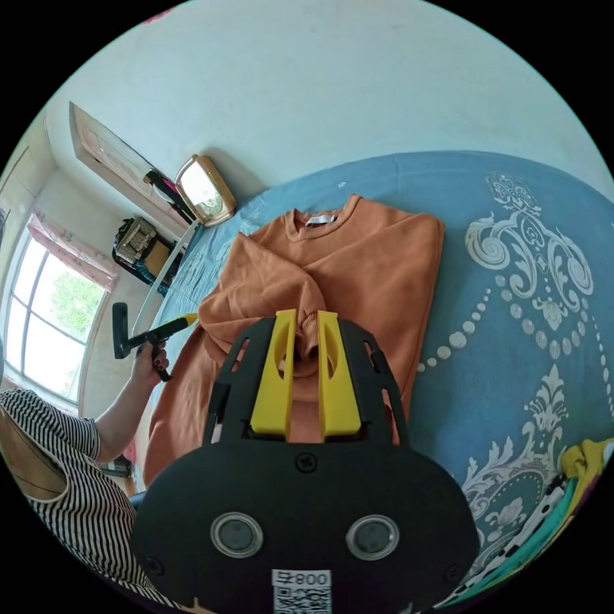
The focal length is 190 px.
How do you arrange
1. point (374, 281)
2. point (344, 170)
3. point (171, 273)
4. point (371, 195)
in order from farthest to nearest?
point (171, 273)
point (344, 170)
point (371, 195)
point (374, 281)

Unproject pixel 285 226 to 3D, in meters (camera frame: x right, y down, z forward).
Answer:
(-0.047, -0.180, 0.399)

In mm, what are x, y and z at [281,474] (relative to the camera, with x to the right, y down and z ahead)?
(-7, 45, 39)

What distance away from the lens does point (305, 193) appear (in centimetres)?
45.1

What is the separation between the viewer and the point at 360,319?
0.20 m

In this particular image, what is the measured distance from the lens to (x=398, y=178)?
11.56 inches

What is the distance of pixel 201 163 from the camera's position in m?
0.54

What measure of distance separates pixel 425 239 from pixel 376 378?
7.28 inches

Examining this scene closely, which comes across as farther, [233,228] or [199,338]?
[233,228]

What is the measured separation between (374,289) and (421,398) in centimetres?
12.4

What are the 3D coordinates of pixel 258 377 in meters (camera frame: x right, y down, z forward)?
(-0.020, 0.029, 0.073)

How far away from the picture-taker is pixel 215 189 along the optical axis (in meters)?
0.62

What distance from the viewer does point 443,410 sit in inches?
5.10

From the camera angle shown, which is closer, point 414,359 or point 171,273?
point 414,359

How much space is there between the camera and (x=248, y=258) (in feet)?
1.30

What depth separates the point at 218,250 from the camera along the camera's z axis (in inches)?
24.75

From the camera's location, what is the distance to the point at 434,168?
0.26 m

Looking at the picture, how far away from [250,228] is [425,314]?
1.766 feet

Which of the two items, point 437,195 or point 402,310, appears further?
point 437,195

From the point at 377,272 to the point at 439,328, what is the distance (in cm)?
9.4

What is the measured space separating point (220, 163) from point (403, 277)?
79.7 centimetres

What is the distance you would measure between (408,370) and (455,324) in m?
0.07

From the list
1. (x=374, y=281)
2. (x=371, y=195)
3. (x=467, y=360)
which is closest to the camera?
(x=467, y=360)
